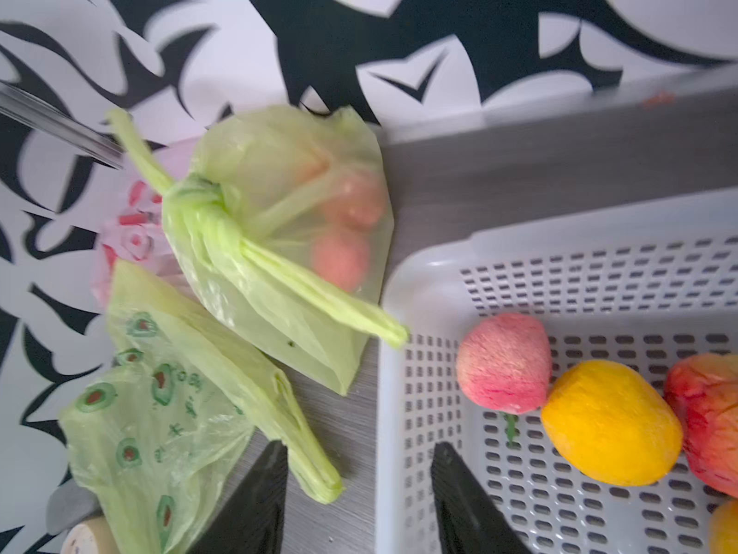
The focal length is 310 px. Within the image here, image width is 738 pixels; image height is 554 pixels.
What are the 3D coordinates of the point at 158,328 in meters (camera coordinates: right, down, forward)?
(-0.306, 0.069, 0.450)

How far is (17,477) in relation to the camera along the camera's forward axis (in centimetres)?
51.8

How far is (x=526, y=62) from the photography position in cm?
27.9

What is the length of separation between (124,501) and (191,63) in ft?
1.77

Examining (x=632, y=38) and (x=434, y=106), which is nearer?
(x=632, y=38)

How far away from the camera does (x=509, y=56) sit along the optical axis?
0.28m

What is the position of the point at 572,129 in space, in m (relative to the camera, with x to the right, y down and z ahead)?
(0.185, -0.125, 0.282)

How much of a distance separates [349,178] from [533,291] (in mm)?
187

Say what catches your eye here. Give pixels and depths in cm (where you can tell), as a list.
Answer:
- knotted green bag [277,240]
- peach [340,257]: 29.2 cm
- knot [203,202]

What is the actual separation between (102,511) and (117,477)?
9.5 cm

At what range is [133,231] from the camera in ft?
1.73

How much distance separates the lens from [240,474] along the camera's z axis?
0.37 metres

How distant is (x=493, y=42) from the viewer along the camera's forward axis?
0.876 ft

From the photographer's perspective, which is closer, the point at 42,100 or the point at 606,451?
the point at 606,451

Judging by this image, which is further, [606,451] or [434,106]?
[434,106]

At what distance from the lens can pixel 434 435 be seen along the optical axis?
215 mm

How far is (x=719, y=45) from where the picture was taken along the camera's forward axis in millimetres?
237

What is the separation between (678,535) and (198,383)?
1.631 feet
